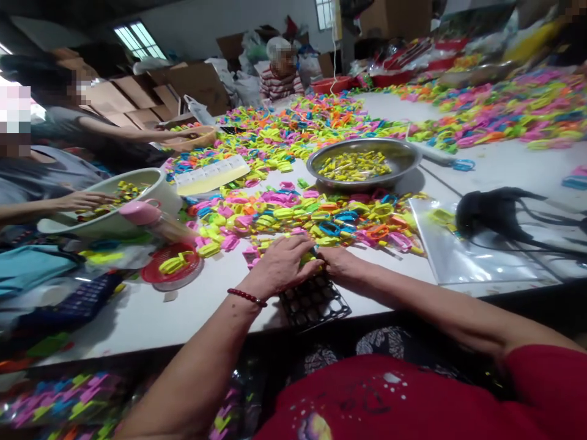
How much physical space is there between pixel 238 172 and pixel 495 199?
2.684 feet

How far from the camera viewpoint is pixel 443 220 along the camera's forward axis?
43.7 cm

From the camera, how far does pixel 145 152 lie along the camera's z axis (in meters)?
1.412

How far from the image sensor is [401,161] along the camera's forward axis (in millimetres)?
628

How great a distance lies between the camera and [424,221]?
0.435 m

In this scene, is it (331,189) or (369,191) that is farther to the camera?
(331,189)

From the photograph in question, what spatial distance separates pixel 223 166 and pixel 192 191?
0.194 metres

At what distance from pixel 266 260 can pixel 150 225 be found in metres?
0.372

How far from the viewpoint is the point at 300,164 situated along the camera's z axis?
34.09 inches

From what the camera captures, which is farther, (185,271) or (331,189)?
(331,189)

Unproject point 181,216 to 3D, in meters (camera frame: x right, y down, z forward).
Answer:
(-0.374, -0.016, 0.696)

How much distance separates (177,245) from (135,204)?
18.9 centimetres

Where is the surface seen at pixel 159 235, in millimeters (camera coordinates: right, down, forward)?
(-368, 56, 577)

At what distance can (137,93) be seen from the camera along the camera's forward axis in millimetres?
3544

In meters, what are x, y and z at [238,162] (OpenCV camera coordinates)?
(-0.234, -0.332, 0.863)

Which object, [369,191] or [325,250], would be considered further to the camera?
[369,191]

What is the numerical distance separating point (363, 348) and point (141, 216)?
63.2 cm

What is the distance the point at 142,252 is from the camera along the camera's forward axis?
0.580 m

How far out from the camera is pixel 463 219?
1.263 ft

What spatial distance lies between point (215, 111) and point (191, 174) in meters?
2.510

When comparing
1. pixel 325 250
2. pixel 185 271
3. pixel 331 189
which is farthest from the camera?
pixel 331 189

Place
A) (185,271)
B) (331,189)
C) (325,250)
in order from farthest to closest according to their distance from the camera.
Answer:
1. (331,189)
2. (185,271)
3. (325,250)

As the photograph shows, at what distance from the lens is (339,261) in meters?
0.371
